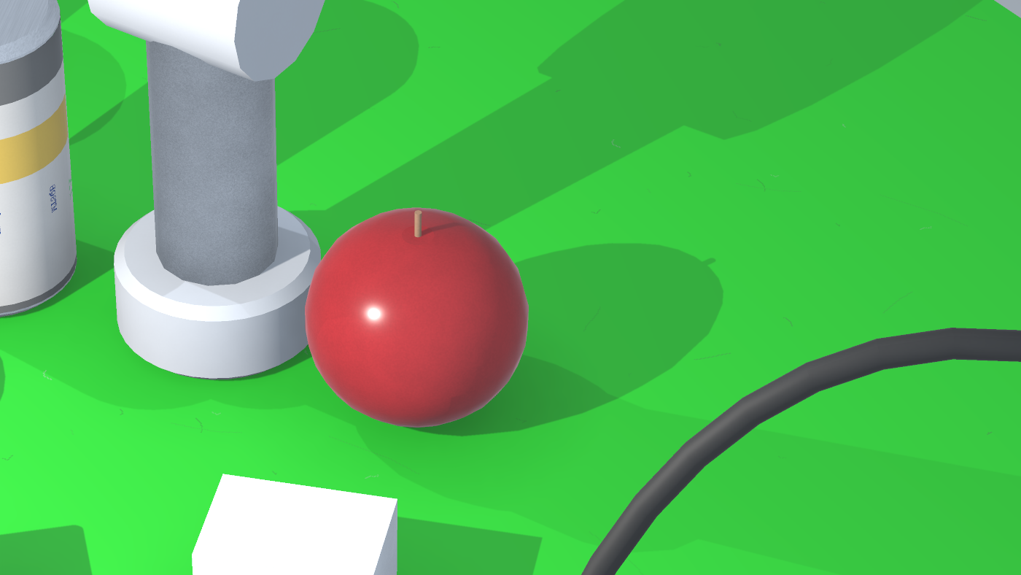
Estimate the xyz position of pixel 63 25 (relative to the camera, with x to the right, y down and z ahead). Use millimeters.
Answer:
(-192, -112, 1396)

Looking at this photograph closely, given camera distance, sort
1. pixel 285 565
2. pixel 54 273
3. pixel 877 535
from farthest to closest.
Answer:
pixel 54 273 > pixel 877 535 > pixel 285 565

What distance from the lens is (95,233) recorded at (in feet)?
4.204

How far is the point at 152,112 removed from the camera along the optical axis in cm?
117.1

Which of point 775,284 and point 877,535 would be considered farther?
point 775,284

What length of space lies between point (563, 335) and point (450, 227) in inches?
3.59

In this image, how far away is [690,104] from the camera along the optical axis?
1.363 meters

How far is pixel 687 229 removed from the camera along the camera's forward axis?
129.4 centimetres

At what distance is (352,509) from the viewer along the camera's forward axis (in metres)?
1.094

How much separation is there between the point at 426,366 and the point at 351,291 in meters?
0.038

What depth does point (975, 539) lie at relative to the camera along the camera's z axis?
1.154 m

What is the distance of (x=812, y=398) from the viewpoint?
1213mm

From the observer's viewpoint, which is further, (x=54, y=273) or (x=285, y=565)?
(x=54, y=273)

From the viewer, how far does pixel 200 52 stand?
112.7 centimetres

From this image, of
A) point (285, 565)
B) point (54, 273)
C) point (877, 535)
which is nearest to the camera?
point (285, 565)

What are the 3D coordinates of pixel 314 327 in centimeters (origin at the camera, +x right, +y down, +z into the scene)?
(-7.0, 1.5, 116.7)

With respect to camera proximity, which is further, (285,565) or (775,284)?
(775,284)

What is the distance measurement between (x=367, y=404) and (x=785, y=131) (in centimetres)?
27.0

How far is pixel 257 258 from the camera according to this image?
1201 mm

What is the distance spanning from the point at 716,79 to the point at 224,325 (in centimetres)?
28.7

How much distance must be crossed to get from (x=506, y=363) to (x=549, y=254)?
11.9cm

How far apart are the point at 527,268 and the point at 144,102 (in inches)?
7.57

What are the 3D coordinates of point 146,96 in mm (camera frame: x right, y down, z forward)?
(-152, -80, 1356)
